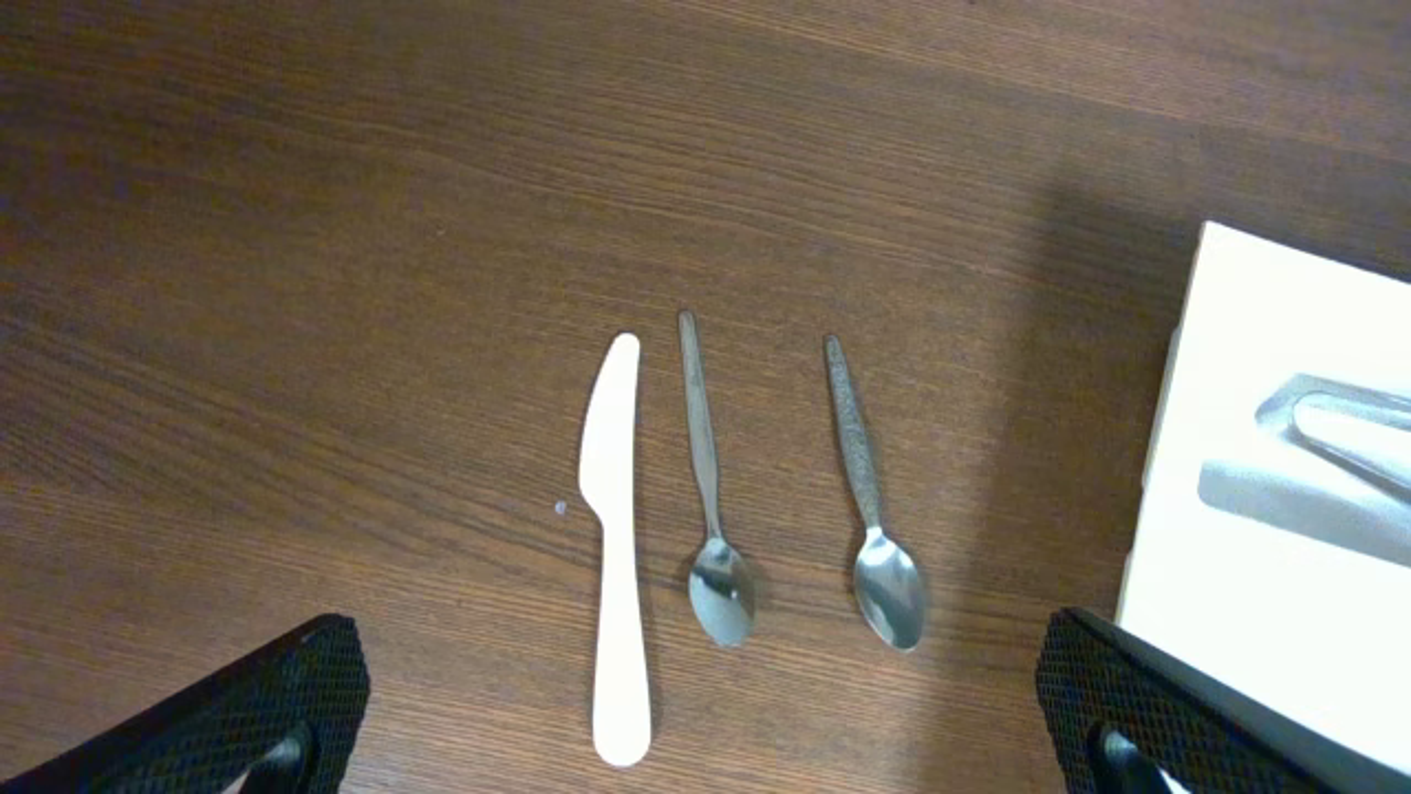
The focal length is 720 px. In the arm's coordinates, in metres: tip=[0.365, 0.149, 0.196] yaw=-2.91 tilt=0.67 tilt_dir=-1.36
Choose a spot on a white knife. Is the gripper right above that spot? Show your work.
White knife: at (605, 459)
Where the gripper would land: (694, 585)
Gap right in the picture ≈ -0.038 m
Gap up in the picture ≈ 0.052 m
Picture right, in the arm's axes = (cos(yaw), sin(yaw)) = (cos(-2.91), sin(-2.91)) = (-0.973, -0.230)
Picture up, in the arm's axes = (-sin(yaw), cos(yaw)) = (0.230, -0.973)
Move = gap right · picture right + gap up · picture up = -0.038 · (-0.973, -0.230) + 0.052 · (0.230, -0.973) = (0.049, -0.042) m
New position = tip + move = (0.365, 0.149) + (0.049, -0.042) = (0.414, 0.107) m
Length of the move = √(0.049² + (-0.042)²) = 0.065 m
Lined up (within 0.02 m)? 0.065 ≥ 0.02, so no
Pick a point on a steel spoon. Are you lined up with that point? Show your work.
Steel spoon: at (889, 583)
Where the gripper would land: (694, 585)
Gap right in the picture ≈ 0.081 m
Gap up in the picture ≈ 0.001 m
Picture right, in the arm's axes = (cos(yaw), sin(yaw)) = (cos(-2.91), sin(-2.91)) = (-0.973, -0.230)
Picture up, in the arm's axes = (-sin(yaw), cos(yaw)) = (0.230, -0.973)
Move = gap right · picture right + gap up · picture up = 0.081 · (-0.973, -0.230) + 0.001 · (0.230, -0.973) = (-0.079, -0.020) m
New position = tip + move = (0.365, 0.149) + (-0.079, -0.020) = (0.286, 0.129) m
Length of the move = √((-0.079)² + (-0.020)²) = 0.081 m
Lined up (within 0.02 m)? 0.081 ≥ 0.02, so no
